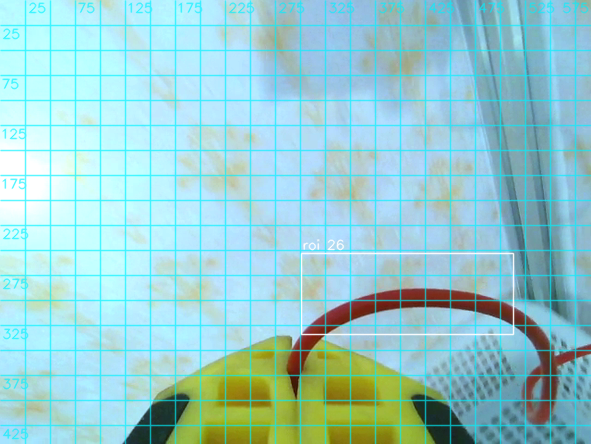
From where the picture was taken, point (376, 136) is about 0.264m away.
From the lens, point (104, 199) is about 0.220m away.
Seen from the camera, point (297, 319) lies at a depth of 0.316m.
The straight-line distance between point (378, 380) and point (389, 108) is 0.223m.
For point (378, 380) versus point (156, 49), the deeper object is point (156, 49).
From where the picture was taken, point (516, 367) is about 0.408m away.
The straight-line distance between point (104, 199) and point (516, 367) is 0.451m.
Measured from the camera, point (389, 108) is 0.257m away.
